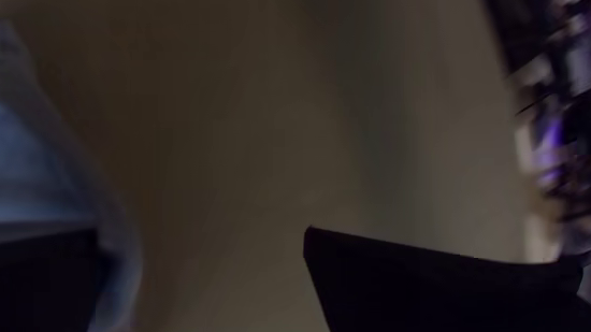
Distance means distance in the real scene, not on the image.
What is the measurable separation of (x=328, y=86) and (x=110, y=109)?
0.519ft

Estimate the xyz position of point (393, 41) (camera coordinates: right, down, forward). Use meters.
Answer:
(0.098, -0.115, 0.332)

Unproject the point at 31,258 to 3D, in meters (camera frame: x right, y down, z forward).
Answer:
(-0.048, 0.019, 0.055)

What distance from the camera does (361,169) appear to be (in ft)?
0.950

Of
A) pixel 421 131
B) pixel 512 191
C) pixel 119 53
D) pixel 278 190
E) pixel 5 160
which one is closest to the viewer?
pixel 5 160

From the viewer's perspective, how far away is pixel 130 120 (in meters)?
0.185

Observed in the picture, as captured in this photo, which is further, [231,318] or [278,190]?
[278,190]

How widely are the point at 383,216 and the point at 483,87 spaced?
0.277 meters

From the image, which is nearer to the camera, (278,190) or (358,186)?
(278,190)

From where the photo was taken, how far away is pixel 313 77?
0.870 feet

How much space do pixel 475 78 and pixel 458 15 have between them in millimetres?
86

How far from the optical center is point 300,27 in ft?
0.861

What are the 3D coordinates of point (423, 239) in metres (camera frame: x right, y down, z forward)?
(0.126, 0.070, 0.341)

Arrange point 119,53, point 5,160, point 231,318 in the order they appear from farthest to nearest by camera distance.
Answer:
point 231,318 → point 119,53 → point 5,160

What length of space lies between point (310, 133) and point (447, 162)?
19.3 centimetres

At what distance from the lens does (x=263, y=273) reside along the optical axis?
9.10 inches

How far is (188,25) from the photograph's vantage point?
0.209 meters

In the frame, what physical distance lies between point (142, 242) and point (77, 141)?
0.213ft

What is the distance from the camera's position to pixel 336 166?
10.75 inches

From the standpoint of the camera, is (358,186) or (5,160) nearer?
(5,160)

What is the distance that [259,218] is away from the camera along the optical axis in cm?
23.1

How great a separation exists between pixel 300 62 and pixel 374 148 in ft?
0.310

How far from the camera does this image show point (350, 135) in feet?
0.933
